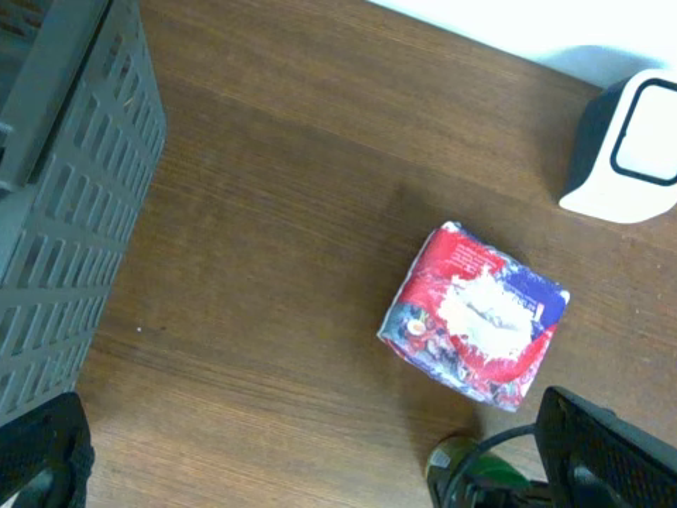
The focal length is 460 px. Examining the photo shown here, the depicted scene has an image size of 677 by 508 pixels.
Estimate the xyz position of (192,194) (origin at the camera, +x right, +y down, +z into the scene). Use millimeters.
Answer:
(-141, -58, 437)

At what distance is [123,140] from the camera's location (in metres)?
0.29

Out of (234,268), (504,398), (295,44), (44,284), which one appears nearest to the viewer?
(44,284)

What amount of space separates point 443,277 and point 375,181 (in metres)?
0.12

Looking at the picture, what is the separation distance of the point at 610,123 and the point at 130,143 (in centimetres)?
41.0

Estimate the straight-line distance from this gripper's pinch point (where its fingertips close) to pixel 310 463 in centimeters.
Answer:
36.9

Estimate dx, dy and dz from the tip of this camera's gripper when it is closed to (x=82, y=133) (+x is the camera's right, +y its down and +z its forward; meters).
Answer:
(-0.118, -0.092, 0.119)

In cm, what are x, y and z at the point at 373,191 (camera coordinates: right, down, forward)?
(3.4, -6.3, 46.2)

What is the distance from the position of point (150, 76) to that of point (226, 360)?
0.825ft

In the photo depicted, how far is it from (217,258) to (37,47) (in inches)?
10.97

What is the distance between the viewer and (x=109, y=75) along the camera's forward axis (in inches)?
9.01

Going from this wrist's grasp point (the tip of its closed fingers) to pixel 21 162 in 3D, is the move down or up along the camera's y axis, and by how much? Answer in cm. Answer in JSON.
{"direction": "up", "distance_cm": 6.7}

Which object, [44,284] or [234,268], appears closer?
[44,284]

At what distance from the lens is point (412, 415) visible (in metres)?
0.44

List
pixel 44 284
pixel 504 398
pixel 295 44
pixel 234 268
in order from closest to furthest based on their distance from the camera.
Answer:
pixel 44 284 → pixel 504 398 → pixel 234 268 → pixel 295 44

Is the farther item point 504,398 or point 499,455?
point 499,455

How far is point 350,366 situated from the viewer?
17.35 inches

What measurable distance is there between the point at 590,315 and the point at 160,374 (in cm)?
43.1

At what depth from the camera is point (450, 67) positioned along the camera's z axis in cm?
48.7

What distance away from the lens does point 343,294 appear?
44.7 cm

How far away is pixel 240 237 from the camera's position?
1.440ft

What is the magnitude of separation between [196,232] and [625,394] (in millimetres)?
460

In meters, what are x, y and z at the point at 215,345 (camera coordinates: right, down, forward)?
(-0.116, 0.086, 0.425)

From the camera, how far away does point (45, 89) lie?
0.17 m

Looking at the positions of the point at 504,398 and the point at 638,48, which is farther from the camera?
the point at 638,48

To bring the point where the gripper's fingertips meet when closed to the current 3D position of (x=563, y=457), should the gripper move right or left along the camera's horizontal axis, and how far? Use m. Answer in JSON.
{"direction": "right", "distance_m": 0.047}

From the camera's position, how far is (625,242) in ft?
1.62
